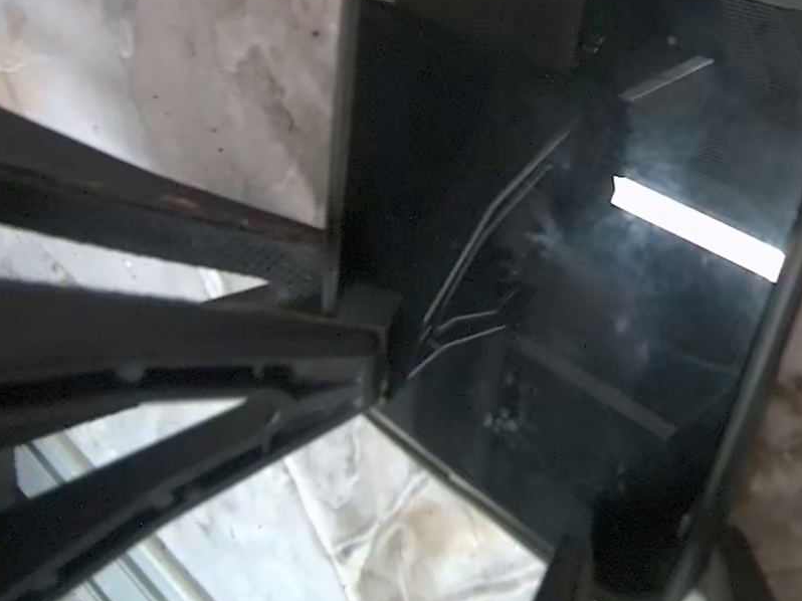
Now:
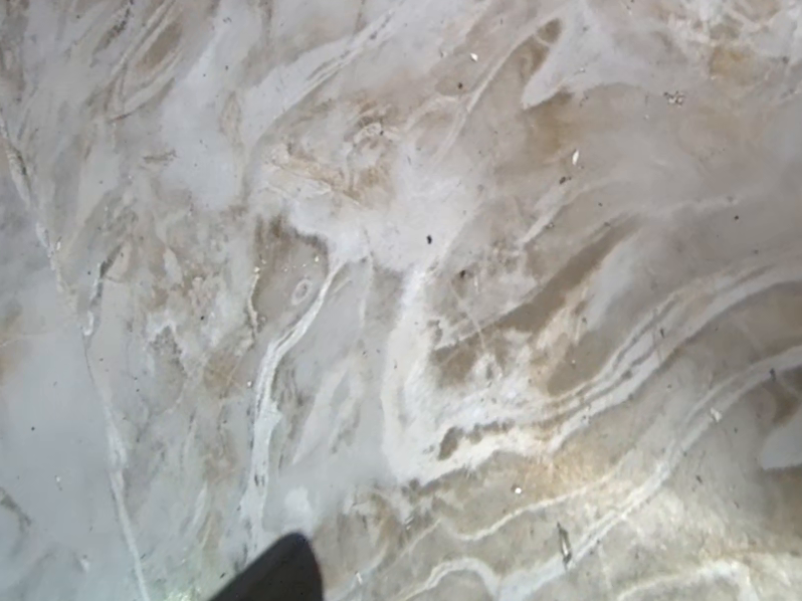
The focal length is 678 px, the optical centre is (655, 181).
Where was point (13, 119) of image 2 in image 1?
out of view
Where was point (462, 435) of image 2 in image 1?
out of view
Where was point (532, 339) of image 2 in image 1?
out of view
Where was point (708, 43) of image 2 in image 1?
out of view
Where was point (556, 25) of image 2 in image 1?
out of view
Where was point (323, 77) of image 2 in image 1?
out of view
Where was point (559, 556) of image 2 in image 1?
out of view
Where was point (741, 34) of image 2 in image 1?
out of view
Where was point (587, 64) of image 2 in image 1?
out of view
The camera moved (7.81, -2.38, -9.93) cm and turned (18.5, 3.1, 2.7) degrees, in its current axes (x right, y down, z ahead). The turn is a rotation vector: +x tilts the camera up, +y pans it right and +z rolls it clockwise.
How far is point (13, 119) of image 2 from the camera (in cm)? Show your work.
Same point in image 1: out of view, so can't triangulate
Depth by eye ≈ 28.0 cm
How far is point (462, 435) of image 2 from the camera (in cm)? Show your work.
Same point in image 1: out of view, so can't triangulate
Depth by eye ≈ 16.8 cm
